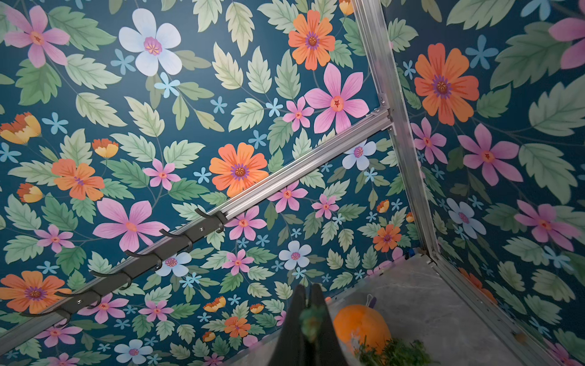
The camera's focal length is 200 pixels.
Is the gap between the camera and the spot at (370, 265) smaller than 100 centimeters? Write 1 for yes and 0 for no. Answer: 1
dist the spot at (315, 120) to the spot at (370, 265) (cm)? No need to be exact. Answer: 41
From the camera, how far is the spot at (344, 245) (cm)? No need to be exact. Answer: 53
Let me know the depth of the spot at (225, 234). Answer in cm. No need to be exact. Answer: 47
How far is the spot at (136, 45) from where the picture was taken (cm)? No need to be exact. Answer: 32
